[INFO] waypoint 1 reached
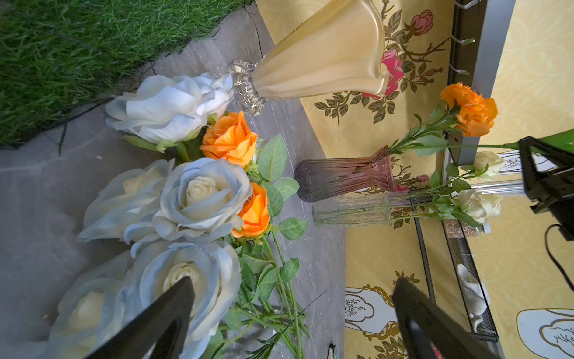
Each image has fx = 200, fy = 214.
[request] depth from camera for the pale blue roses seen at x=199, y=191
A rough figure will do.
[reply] The camera is 0.17 metres from the pale blue roses seen at x=199, y=191.
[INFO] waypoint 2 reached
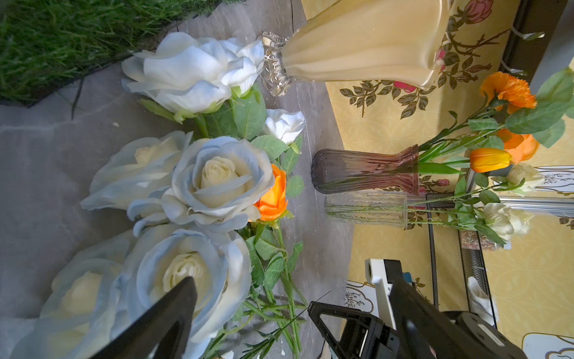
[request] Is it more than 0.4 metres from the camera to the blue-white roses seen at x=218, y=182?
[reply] Nope.
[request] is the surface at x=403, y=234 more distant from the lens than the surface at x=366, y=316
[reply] Yep.
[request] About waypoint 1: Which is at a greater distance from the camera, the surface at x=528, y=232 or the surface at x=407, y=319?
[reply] The farther one is the surface at x=528, y=232.
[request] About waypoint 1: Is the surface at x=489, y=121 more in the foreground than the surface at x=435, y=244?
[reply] Yep.
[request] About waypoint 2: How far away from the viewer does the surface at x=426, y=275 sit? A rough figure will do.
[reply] About 0.72 metres.
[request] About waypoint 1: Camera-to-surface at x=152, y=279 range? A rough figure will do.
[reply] Roughly 0.14 metres.
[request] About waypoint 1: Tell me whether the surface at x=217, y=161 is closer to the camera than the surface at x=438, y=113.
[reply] Yep.
